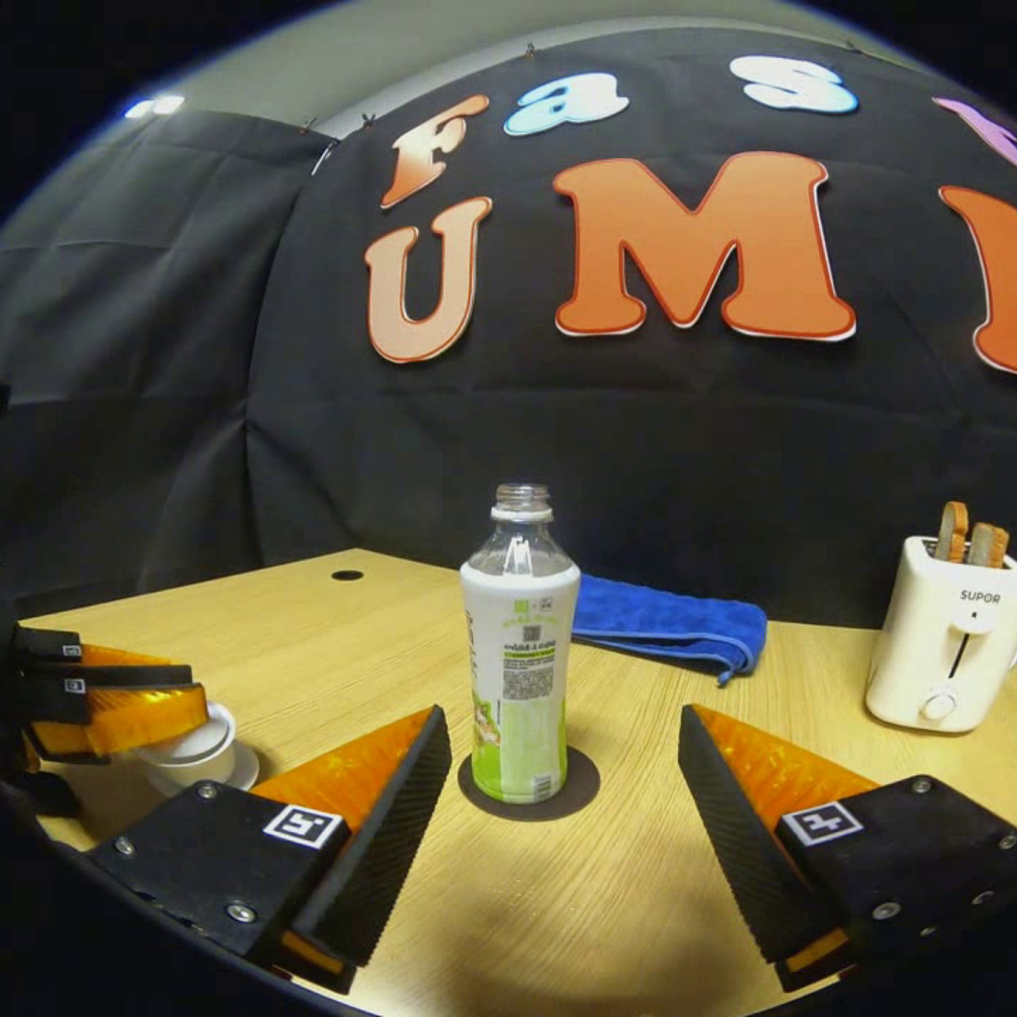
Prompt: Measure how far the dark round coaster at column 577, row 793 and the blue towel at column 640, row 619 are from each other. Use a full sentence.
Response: The real-world distance between the dark round coaster at column 577, row 793 and the blue towel at column 640, row 619 is approximately 26.2 centimeters.

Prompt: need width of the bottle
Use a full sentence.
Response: The estimated width of the bottle is 4.9 centimeters.

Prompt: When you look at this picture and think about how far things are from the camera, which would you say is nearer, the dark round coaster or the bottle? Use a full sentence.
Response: The dark round coaster and the bottle differ in depth, and the closer of them is the bottle.

